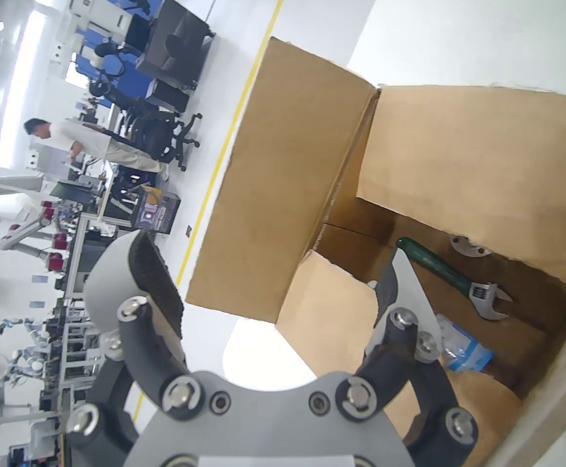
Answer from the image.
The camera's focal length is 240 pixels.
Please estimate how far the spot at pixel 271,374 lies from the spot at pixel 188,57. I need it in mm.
Around 3502 mm, point to point.
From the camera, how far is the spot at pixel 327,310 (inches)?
9.9 in or so.
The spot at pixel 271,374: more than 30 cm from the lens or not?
yes
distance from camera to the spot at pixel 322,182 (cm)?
Looks like 26.3 cm.
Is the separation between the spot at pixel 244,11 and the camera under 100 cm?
no
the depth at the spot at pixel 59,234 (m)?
The camera is 2.973 m from the spot at pixel 59,234.
